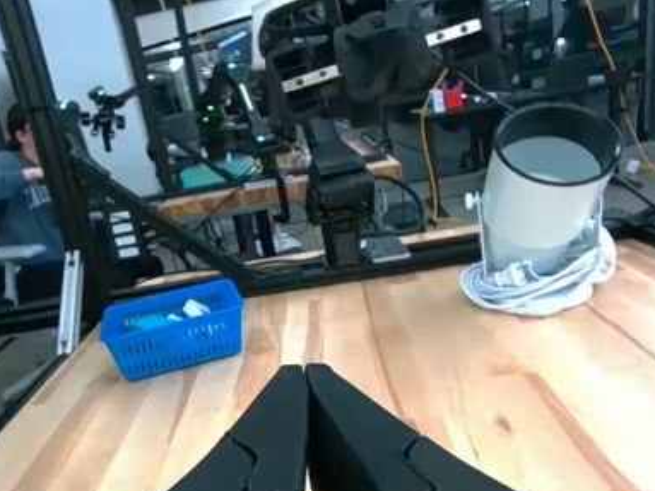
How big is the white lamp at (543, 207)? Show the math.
True size ≈ 20.6 cm
Edges: (534, 313), (552, 105)
Size in the image = √((552 − 534)² + (313 − 105)²) = 209 px
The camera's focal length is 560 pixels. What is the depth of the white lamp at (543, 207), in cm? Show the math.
Depth = focal length × true size / size in the image = 560 × 20.6 / 209 = 55.2 cm
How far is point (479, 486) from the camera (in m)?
0.06
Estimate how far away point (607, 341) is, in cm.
48.6
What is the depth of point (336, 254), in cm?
76.2
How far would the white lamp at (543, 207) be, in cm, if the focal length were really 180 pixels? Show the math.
Depth = focal length × true size / size in the image = 180 × 20.6 / 209 = 17.7 cm
